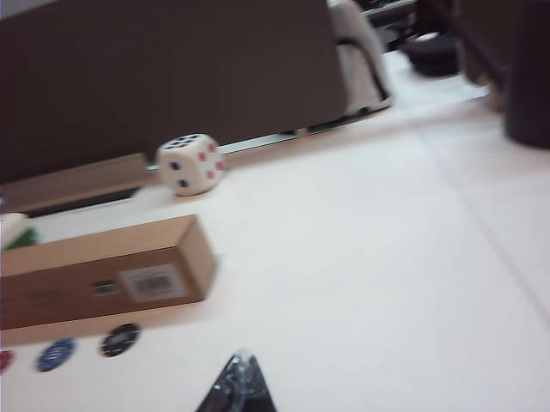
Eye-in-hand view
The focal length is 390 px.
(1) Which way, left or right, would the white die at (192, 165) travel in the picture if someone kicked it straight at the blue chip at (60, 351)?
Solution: left
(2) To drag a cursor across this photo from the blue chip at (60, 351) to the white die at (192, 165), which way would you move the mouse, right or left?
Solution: right
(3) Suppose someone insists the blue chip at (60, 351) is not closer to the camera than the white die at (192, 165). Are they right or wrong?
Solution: wrong
